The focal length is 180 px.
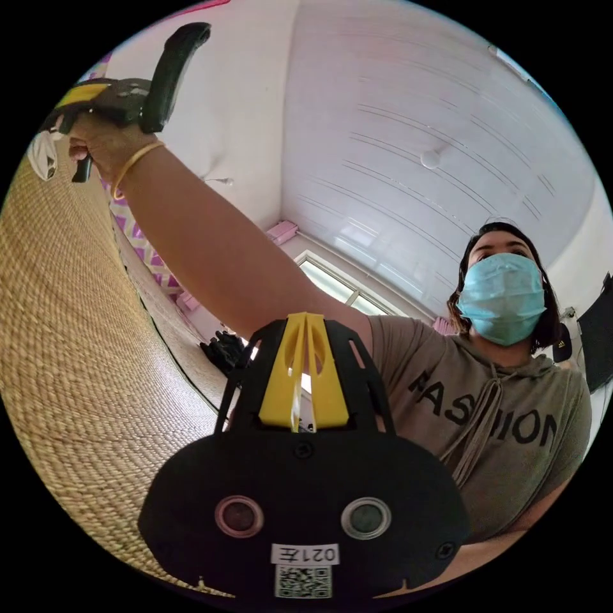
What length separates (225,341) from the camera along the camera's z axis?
4.595 ft

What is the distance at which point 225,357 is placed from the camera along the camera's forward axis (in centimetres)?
132.4

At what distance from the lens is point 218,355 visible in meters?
1.325
